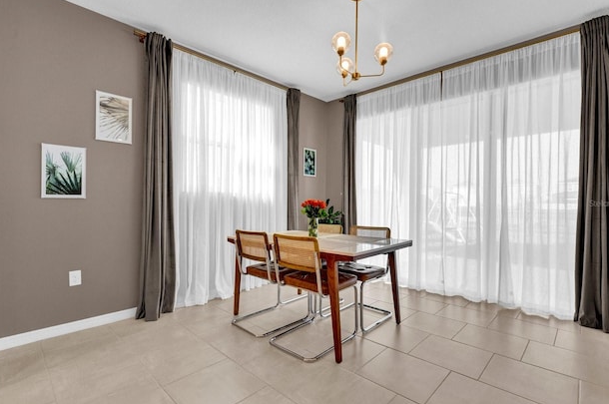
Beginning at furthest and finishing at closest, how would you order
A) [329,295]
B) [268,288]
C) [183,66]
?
[268,288]
[183,66]
[329,295]

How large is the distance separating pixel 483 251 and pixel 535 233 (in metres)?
0.51

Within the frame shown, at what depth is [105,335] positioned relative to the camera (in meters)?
2.53

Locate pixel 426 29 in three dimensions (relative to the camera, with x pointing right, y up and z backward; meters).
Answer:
(1.16, 1.64, -2.91)

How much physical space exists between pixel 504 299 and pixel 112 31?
4632mm

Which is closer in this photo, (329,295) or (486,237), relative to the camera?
(329,295)

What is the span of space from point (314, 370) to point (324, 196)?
3.26 meters

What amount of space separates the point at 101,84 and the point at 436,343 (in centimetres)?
358

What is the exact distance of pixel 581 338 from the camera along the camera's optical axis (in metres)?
2.45

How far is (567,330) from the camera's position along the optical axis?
8.55ft

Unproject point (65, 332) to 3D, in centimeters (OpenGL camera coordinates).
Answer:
(-198, -108, -256)

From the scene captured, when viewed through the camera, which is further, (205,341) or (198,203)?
(198,203)

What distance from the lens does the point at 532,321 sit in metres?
2.82

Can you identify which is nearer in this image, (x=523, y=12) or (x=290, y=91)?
(x=523, y=12)

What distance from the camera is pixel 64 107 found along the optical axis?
256 centimetres

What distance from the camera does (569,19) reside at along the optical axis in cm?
273

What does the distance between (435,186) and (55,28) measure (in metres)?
4.01

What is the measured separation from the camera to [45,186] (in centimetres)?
247

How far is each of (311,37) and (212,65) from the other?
1217 millimetres

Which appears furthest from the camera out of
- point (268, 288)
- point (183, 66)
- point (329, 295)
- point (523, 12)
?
point (268, 288)

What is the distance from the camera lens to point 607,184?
262 cm

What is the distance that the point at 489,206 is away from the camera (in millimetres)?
3312

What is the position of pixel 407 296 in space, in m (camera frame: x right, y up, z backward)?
(1.21, -1.11, -3.58)
